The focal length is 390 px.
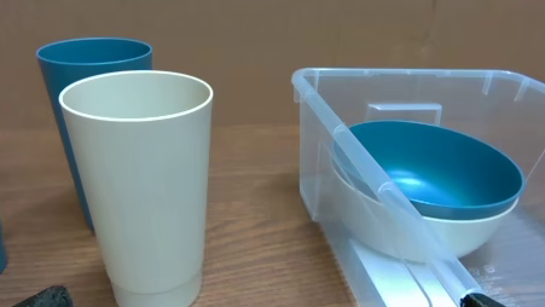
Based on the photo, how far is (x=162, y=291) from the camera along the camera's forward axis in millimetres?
274

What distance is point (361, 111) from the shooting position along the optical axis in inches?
17.36

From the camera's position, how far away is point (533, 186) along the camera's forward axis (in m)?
0.43

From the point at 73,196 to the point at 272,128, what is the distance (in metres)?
0.30

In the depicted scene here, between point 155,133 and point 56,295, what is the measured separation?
5.20 inches

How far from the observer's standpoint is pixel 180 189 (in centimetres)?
23.8

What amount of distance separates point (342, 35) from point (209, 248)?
384 mm

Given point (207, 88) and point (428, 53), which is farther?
point (428, 53)

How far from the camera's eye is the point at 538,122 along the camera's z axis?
0.42m

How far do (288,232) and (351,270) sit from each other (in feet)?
0.27

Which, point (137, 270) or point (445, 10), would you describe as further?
point (445, 10)

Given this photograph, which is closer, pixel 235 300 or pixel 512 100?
pixel 235 300

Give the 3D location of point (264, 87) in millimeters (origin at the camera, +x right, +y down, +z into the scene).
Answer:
(-13, -100, 605)

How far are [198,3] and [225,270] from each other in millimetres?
365

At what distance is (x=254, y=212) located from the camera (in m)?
0.42

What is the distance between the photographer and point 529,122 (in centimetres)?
43.6

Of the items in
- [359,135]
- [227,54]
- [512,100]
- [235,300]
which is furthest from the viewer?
[227,54]

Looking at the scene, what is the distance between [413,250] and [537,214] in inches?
12.87

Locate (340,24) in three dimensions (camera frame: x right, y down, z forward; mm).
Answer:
(99, -188, 583)

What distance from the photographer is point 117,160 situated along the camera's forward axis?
0.22 m

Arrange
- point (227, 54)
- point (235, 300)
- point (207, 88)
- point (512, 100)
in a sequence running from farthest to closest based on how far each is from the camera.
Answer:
point (227, 54), point (512, 100), point (235, 300), point (207, 88)

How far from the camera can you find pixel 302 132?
38.9 centimetres

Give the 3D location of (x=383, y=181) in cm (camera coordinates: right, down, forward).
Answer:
(6.5, 1.7, 22.9)
